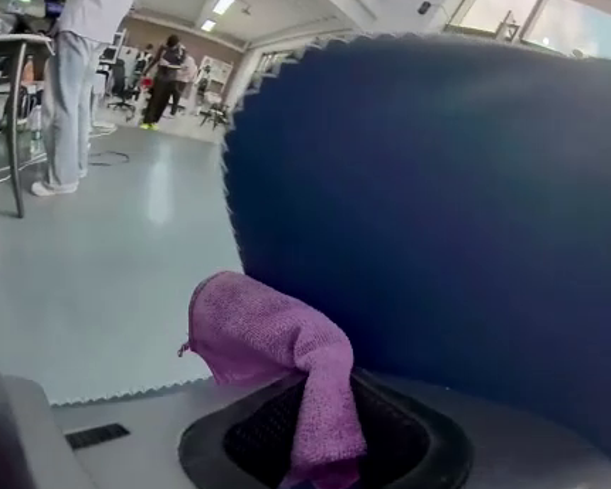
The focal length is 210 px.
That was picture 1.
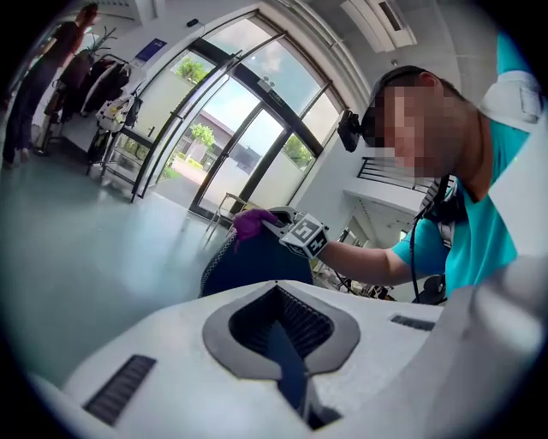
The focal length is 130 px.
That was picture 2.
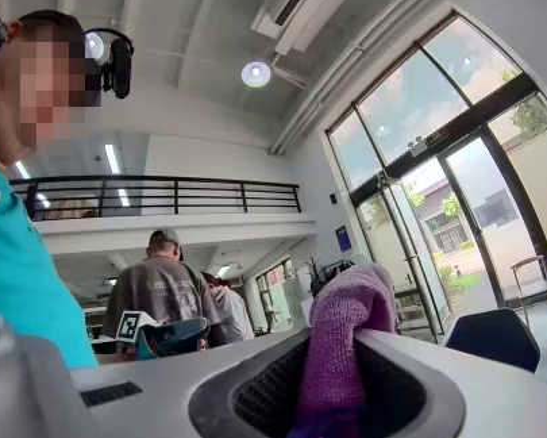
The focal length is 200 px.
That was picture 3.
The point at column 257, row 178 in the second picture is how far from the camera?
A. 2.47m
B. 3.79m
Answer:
A
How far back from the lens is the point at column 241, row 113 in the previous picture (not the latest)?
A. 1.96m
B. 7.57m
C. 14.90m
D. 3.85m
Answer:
A
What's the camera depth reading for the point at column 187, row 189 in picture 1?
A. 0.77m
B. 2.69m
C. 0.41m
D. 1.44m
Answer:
D
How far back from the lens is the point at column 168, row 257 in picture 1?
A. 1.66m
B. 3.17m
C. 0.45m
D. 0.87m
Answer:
D
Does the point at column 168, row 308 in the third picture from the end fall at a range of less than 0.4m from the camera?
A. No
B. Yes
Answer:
A
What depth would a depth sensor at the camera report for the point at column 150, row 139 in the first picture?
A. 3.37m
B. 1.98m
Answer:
B
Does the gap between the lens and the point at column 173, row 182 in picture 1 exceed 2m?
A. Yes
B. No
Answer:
B
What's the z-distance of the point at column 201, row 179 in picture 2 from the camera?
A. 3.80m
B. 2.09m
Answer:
B
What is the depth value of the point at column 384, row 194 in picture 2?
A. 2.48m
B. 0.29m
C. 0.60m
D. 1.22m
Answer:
A
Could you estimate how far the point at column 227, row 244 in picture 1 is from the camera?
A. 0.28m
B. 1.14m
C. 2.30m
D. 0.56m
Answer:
B
